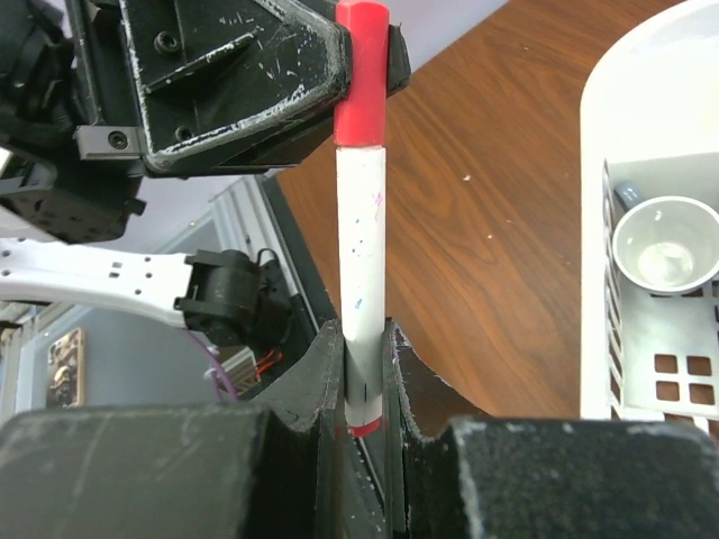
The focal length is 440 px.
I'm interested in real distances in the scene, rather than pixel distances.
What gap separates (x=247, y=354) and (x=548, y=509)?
548 millimetres

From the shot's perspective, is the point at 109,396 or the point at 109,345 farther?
the point at 109,345

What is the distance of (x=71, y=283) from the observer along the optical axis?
390mm

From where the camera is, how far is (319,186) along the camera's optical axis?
2.083 ft

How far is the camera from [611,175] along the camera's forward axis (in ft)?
1.14

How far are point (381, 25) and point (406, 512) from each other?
96mm

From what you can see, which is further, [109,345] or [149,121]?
[109,345]

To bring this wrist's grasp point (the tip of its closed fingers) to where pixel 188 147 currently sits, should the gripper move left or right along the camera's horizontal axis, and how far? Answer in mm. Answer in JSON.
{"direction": "left", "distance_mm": 52}

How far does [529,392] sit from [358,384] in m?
0.32

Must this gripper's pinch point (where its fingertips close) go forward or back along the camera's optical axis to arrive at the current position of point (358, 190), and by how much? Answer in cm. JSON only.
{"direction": "back", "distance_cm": 4.1}

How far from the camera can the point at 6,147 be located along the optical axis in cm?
21.2

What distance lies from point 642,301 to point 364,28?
1.232 ft

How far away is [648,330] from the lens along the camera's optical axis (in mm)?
368

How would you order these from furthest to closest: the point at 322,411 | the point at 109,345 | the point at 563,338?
the point at 109,345, the point at 563,338, the point at 322,411

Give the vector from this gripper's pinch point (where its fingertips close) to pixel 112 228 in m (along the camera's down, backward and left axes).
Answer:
(-0.047, -0.118, 0.154)

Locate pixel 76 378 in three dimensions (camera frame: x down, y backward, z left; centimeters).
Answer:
(15.8, -67.0, 44.7)

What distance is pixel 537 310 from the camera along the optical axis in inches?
16.71

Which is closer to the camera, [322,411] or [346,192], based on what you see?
[322,411]

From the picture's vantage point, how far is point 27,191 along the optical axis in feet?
0.76

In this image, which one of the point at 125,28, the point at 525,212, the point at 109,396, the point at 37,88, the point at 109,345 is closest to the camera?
the point at 125,28

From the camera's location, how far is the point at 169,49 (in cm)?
13.6

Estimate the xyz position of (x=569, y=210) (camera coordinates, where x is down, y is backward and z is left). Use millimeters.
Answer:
(-68, -452, -206)

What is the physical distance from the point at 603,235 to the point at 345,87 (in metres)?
0.23

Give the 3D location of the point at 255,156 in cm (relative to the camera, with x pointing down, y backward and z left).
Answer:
(-4.2, -15.5, 4.0)

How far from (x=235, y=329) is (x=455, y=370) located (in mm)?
222

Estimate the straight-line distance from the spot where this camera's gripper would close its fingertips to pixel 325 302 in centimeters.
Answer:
40.0

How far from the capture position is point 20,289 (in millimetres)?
383
